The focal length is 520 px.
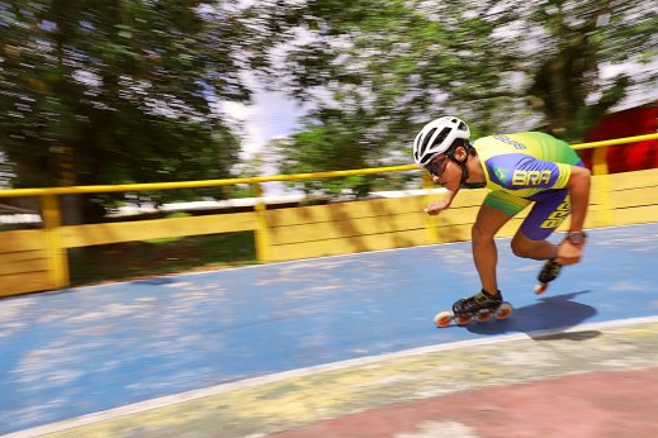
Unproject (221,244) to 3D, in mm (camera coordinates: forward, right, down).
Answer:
(11439, -2362, 571)

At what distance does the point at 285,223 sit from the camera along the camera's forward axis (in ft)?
26.8

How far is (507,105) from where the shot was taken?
1499 centimetres

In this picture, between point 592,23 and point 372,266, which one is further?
point 592,23

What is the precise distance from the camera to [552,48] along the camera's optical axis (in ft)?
44.2

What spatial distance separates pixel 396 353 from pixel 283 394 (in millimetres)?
947

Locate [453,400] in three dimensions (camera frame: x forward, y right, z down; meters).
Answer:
(2.79, 0.68, 0.99)

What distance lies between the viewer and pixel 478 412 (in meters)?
2.63

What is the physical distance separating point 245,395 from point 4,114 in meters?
7.79

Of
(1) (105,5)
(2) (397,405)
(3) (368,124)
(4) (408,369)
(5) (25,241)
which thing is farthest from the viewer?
(3) (368,124)

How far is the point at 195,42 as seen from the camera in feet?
34.3

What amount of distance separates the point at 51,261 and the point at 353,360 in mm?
5211

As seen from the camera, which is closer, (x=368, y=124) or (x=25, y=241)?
(x=25, y=241)

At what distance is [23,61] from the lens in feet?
27.5

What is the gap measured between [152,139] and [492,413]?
9.85 m

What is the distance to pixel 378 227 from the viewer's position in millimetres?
8534

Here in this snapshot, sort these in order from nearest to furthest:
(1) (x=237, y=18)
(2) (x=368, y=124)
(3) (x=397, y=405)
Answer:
(3) (x=397, y=405)
(1) (x=237, y=18)
(2) (x=368, y=124)

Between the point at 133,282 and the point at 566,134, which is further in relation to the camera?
the point at 566,134

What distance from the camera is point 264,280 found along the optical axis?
22.2ft

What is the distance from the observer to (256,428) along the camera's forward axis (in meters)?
2.70

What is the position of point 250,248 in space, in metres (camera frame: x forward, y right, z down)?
(10.76, -1.62, 0.62)

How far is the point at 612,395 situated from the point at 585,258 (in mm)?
3927

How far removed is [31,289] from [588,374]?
674 centimetres
